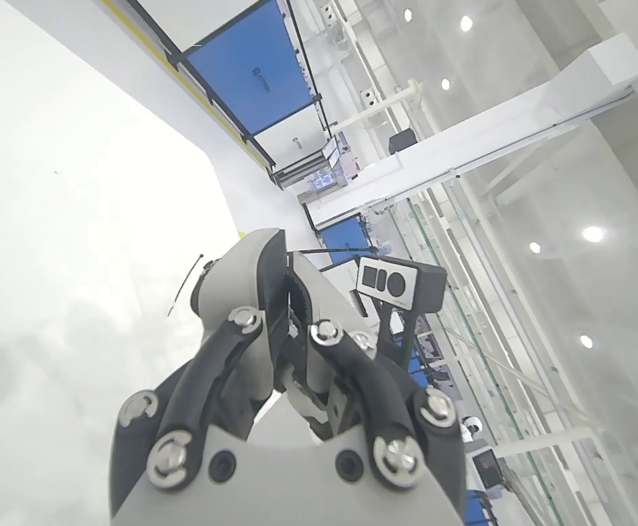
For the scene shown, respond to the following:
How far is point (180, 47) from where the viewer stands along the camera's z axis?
1471 mm

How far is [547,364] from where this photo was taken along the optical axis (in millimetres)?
3656

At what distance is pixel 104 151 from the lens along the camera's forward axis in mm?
332

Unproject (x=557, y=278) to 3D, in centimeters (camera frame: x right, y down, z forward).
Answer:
(257.6, 12.1, 369.6)

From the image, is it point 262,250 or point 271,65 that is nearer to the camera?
point 262,250

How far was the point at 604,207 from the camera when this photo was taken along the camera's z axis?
3068 mm

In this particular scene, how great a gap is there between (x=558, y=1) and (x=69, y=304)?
13.377 feet

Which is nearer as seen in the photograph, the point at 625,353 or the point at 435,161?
the point at 435,161

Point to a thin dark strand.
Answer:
[184, 282]

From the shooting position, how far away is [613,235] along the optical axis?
122.41 inches

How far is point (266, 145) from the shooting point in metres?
2.422

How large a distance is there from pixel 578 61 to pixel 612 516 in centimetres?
448.6

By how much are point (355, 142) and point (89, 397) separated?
402.1 cm

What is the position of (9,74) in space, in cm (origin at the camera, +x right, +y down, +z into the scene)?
(-30.2, -18.3, 23.6)

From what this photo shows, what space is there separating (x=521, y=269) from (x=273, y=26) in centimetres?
375.8

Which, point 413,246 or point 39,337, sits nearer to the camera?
point 39,337

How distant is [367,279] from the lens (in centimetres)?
25.2

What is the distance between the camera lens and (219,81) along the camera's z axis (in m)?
1.727
